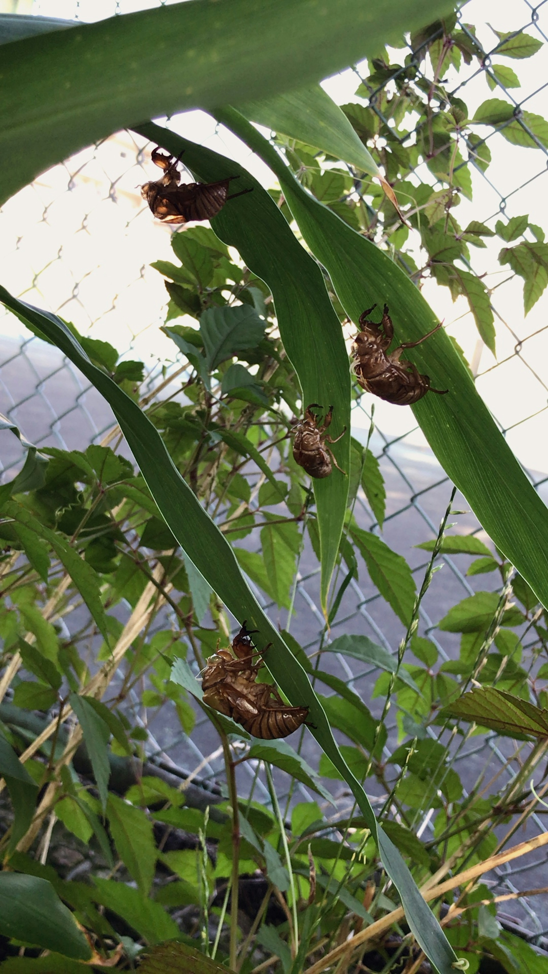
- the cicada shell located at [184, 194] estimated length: 3 cm
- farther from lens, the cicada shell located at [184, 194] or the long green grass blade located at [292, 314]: the cicada shell
